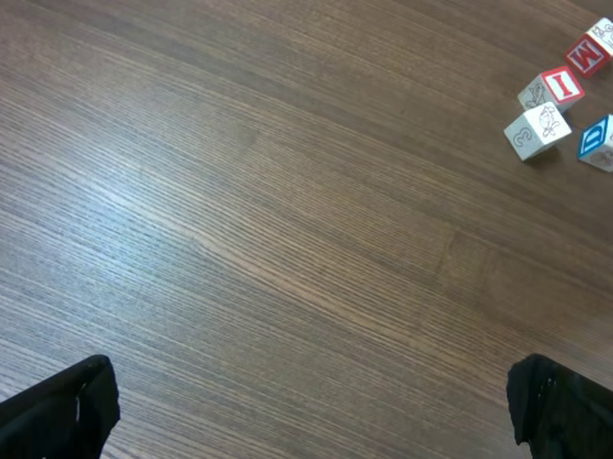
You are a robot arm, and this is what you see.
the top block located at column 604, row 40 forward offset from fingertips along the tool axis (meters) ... 0.315
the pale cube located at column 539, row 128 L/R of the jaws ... right
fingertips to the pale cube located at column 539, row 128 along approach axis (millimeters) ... 245
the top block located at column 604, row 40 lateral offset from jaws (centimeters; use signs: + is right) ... 24.2
